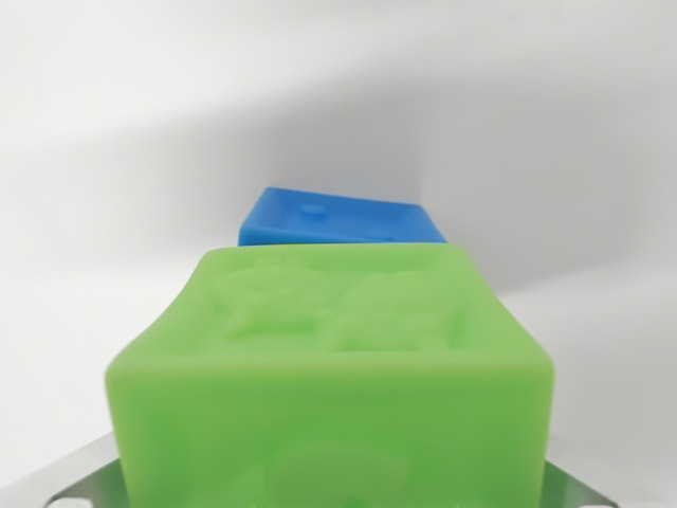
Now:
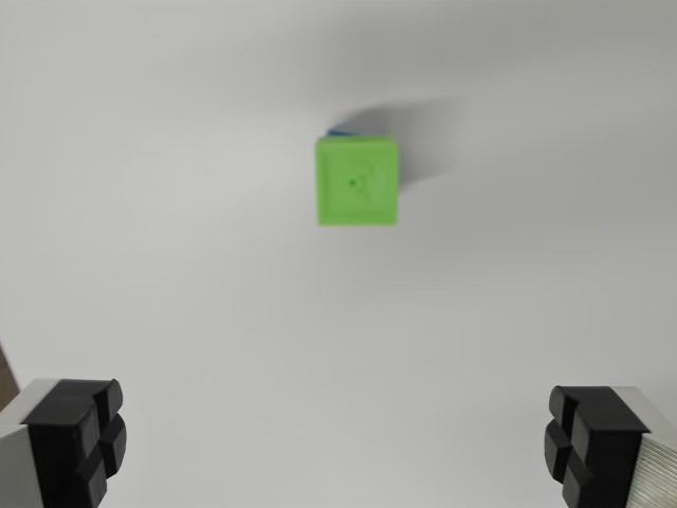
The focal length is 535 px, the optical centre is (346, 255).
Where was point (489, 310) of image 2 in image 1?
out of view
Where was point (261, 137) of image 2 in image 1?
[104, 204]
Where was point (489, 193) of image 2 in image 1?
[662, 330]
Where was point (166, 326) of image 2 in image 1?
out of view
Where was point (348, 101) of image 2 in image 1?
[319, 114]
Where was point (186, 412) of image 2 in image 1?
out of view
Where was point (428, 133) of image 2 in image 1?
[522, 193]
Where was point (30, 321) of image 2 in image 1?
out of view
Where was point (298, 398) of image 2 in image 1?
out of view
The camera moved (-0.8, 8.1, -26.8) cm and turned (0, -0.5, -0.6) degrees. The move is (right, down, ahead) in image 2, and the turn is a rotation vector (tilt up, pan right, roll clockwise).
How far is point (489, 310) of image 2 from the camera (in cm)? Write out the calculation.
Same point in image 1: out of view, so can't triangulate
Depth ≈ 49.0 cm
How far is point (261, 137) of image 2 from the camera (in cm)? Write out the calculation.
Same point in image 1: (104, 204)
Lens distortion: small
Without the rotation = (104, 204) rotated by (0, 0.5, 0.6) degrees = (110, 202)
Parallax in x = 110 − 261 = -151 px
Pixels from centre = 110 − 346 = -236 px
Depth = (focal length × move right − pixels from centre × move ahead) ÷ parallax = (535 × (-0.8) − (-236) × (-26.8)) ÷ (-151) = (-428 − 6324.8) ÷ (-151) = -6752.8 ÷ (-151) = 44.7 cm
